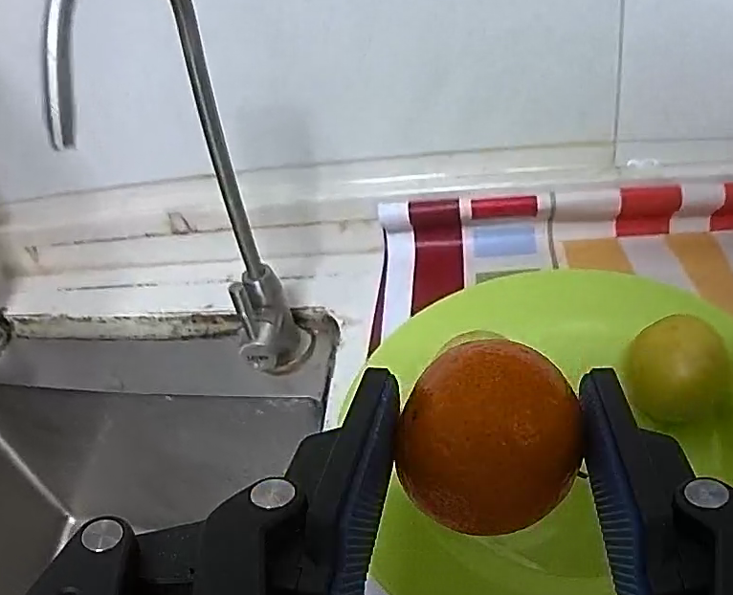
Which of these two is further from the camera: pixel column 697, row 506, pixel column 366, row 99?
pixel column 366, row 99

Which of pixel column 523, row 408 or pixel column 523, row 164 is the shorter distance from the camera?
pixel column 523, row 408

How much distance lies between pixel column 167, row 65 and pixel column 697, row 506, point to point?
378 millimeters

